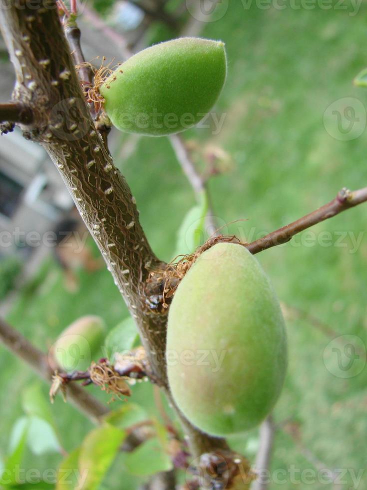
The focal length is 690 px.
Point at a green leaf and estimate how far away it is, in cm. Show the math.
Location: (192, 228)
Endpoints: (176, 256), (205, 192)
Apparent span = √((205 − 176)² + (256 − 192)²) = 70 px
Real span ≈ 1.5 cm
Depth = focal length × real span / apparent span = 690 × 1.5 / 70 = 14.8 cm
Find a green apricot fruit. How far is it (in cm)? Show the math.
Location: (226, 342)
Endpoints: (226, 243), (226, 435)
Apparent span = 435 − 243 = 192 px
Real span ≈ 2.9 cm
Depth = focal length × real span / apparent span = 690 × 2.9 / 192 = 10.4 cm
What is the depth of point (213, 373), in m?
0.102
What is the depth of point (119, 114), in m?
0.113
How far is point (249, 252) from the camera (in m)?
0.114
